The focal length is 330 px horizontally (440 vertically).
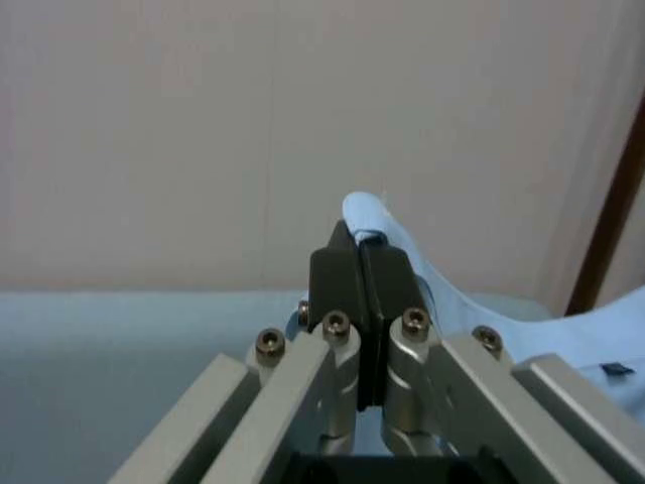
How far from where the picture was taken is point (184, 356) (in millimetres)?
540

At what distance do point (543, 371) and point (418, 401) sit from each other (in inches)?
1.30

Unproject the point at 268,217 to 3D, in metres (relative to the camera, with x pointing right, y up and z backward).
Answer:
(-0.101, 0.040, -0.640)

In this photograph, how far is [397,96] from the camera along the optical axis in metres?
0.612

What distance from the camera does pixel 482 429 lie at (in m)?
0.068

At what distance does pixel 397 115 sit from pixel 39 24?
0.583 m

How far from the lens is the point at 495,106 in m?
0.655

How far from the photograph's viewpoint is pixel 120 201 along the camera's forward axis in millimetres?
576

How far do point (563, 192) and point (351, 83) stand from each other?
54.9cm

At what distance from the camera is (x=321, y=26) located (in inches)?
21.64

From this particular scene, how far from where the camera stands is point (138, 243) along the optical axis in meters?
0.606

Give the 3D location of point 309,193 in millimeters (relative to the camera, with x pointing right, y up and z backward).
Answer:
(-20, 75, -641)

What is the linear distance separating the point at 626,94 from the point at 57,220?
3.770 ft

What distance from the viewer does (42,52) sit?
0.487m

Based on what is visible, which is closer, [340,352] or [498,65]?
[340,352]

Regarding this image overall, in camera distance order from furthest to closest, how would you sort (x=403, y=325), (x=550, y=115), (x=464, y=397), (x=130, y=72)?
(x=550, y=115) → (x=130, y=72) → (x=403, y=325) → (x=464, y=397)

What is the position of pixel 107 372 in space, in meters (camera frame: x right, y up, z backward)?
(-0.341, -0.154, -0.518)

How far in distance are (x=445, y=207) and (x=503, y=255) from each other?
0.198m

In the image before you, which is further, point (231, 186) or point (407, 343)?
point (231, 186)

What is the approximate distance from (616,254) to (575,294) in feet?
0.658

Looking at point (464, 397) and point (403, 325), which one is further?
point (403, 325)

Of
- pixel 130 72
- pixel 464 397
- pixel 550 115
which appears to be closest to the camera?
pixel 464 397

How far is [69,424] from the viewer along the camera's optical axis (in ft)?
1.703
